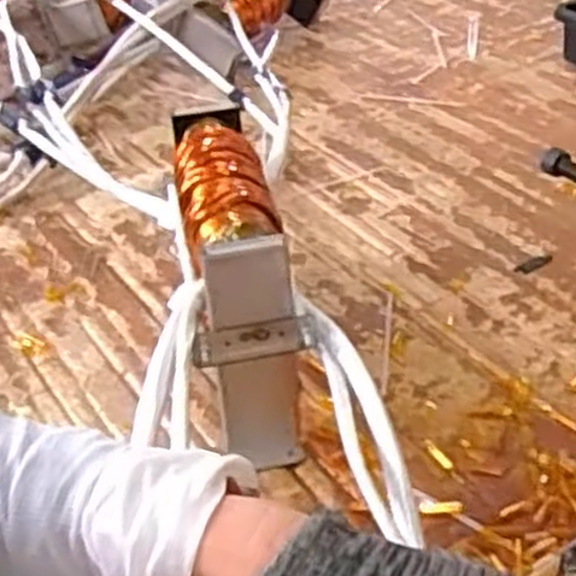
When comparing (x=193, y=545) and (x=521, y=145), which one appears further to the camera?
(x=521, y=145)

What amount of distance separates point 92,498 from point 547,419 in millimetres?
337

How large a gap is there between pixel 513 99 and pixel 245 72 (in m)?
0.292

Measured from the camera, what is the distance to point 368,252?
76.0 cm

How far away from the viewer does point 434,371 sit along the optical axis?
2.108 feet

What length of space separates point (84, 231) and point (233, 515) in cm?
50.2

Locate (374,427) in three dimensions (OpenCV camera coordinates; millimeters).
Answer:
(47, 76, 511)

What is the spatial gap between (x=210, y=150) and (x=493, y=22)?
0.668 metres

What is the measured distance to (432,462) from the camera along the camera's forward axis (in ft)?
1.877

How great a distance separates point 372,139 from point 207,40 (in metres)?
0.226

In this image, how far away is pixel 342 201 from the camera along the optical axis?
82.4 centimetres

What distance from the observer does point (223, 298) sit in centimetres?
52.0

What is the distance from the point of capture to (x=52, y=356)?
0.676 metres

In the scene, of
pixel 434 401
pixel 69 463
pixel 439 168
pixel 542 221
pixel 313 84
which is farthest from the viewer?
pixel 313 84

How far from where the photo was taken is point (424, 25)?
1.134m

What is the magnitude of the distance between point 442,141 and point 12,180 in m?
0.418

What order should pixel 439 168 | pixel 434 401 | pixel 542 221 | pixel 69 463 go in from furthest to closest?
pixel 439 168
pixel 542 221
pixel 434 401
pixel 69 463

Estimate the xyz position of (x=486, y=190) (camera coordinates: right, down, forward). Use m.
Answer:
(0.179, -0.088, 0.822)

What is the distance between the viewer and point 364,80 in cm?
102.4

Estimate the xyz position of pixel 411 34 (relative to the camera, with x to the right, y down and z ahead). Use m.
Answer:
(0.153, -0.315, 1.121)

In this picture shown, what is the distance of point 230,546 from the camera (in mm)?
336

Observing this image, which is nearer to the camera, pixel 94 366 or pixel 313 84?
pixel 94 366

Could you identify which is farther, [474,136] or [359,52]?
[359,52]
